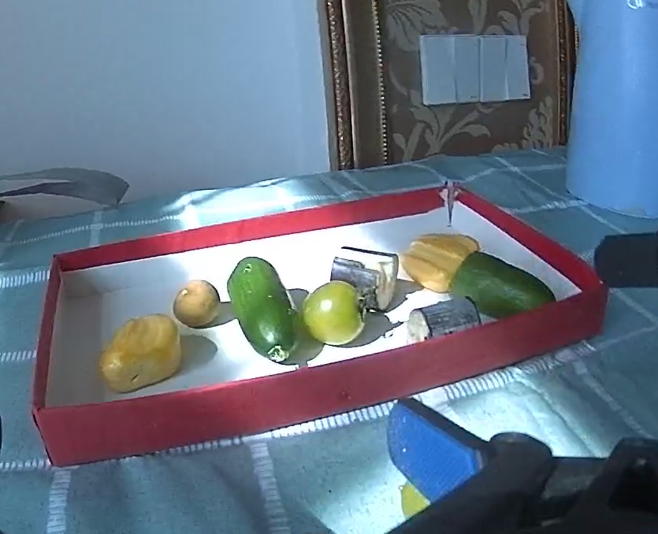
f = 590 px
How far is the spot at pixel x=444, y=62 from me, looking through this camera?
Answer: 28.1 in.
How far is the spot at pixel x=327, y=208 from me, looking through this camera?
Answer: 17.4 in.
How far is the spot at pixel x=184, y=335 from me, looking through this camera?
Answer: 13.2 in.
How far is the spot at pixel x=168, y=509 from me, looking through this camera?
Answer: 8.5 in.
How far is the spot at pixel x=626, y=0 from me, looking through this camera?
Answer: 17.9 in.
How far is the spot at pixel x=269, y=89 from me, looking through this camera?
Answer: 28.9 in.
